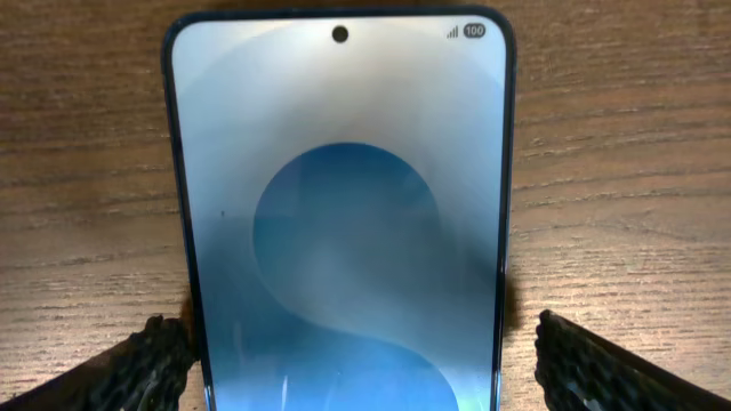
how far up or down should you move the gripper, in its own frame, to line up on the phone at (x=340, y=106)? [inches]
up: 2.2
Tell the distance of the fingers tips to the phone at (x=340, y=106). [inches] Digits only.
2.3
